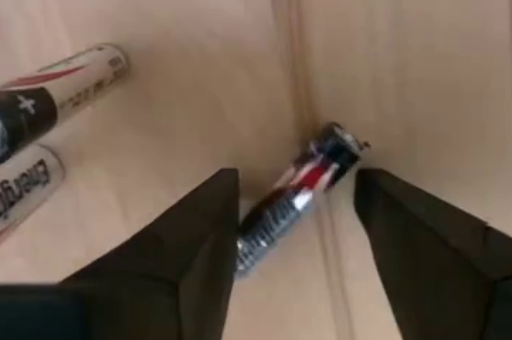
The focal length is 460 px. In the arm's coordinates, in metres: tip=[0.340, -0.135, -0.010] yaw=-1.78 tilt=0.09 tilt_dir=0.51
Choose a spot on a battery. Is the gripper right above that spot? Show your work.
Battery: at (0, 119)
Going straight down, the gripper lands at: (312, 189)
Error right in the image: about -0.045 m
Error up in the image: about 0.030 m
Image right, in the arm's axes = (cos(yaw), sin(yaw)) = (cos(-1.78), sin(-1.78)) = (-0.208, -0.978)
Image up, in the arm's axes = (-sin(yaw), cos(yaw)) = (0.978, -0.208)
Move = error right * image right + error up * image up = -0.045 * (-0.208, -0.978) + 0.030 * (0.978, -0.208) = (0.039, 0.038) m
New position = tip + move = (0.340, -0.135) + (0.039, 0.038) = (0.379, -0.097) m
Length of the move = sqrt(0.039^2 + 0.038^2) = 0.054 m
Lined up (within 0.02 m)? 0.054 >= 0.02, so no
